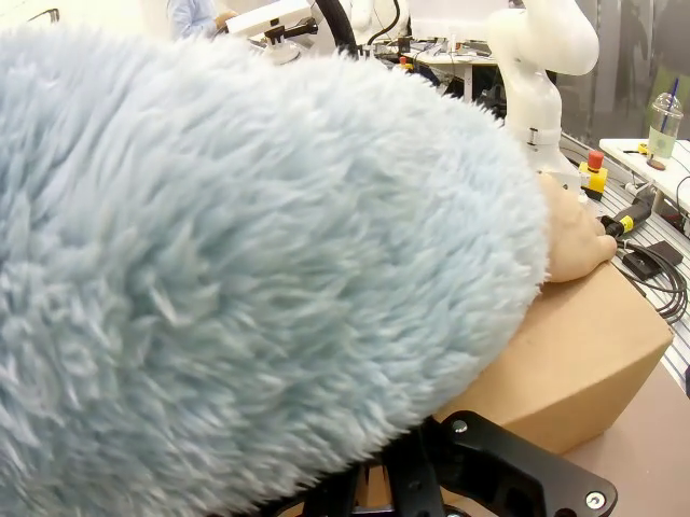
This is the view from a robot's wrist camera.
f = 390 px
<question>Between the spot at (499, 410) and the spot at (519, 47), how much farther out is the latter? No need to be exact. Spell it out.</question>
<answer>forty-one centimetres</answer>
<question>Need depth of the spot at (518, 477) from the camera. No need to be exact. Spell it out.</question>
<answer>seven centimetres</answer>
<question>Point to a cardboard box.</question>
<answer>(587, 354)</answer>
